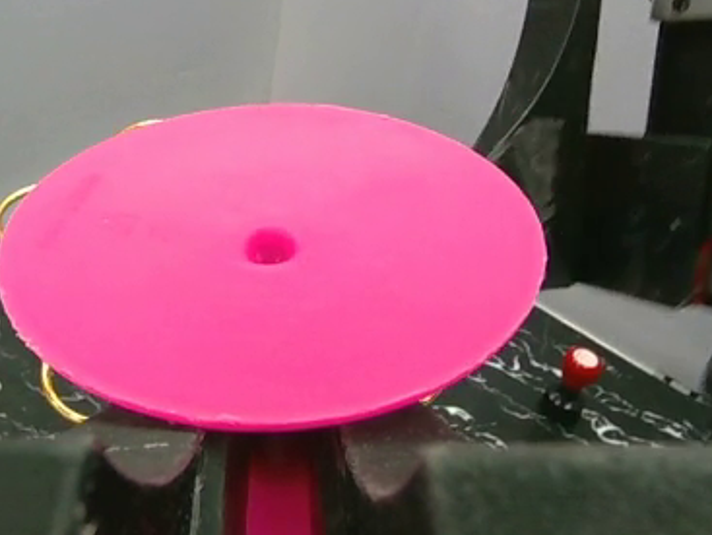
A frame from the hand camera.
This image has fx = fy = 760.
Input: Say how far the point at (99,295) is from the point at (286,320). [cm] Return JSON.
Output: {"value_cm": 2.4}
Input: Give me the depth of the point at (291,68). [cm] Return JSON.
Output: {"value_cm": 110.4}
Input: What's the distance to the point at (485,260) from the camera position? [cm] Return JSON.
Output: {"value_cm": 10.3}
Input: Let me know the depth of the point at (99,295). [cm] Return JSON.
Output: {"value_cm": 9.5}
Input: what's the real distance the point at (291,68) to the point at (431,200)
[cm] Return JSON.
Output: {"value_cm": 103.6}
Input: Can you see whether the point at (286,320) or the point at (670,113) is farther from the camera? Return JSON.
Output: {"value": "point at (670,113)"}
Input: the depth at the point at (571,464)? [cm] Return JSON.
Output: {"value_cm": 3.5}
